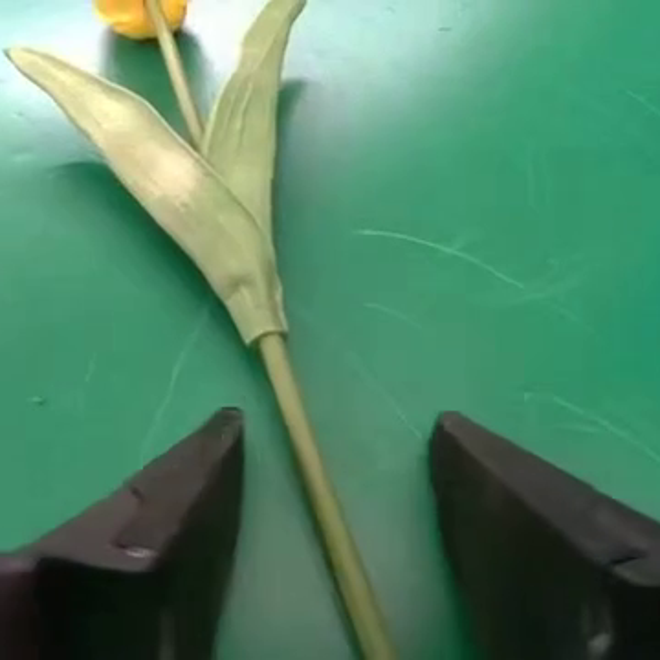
Switching this landscape shot to portrait by rotating it 90 degrees to the right, is the leaf located at x=164, y=173 above or below the thin green stalk located at x=360, y=602?
=> above
Which way, left or right in the image, would the thin green stalk located at x=360, y=602 be shoved if the leaf located at x=164, y=173 were pushed straight into it?
=> right
If you index the photo as a matrix with rows counted from the top, does the leaf located at x=164, y=173 sit in an earlier row than the thin green stalk located at x=360, y=602?
=> yes
